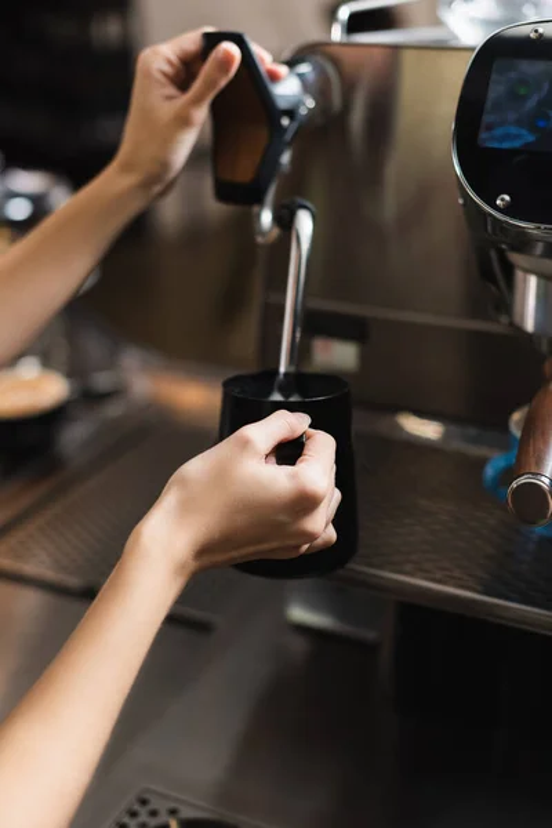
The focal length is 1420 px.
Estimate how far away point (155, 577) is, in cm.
82.8
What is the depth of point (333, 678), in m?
1.154
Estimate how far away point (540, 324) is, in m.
0.960
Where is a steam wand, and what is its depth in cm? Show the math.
Location: (294, 293)
Endpoints: (286, 399), (300, 199)
Span in the image = sqrt((300 - 286)^2 + (399 - 199)^2) = 200 px
Actual span: about 13.5 cm
Depth = focal length * actual span / span in the image = 1420 * 13.5 / 200 = 95.8 cm
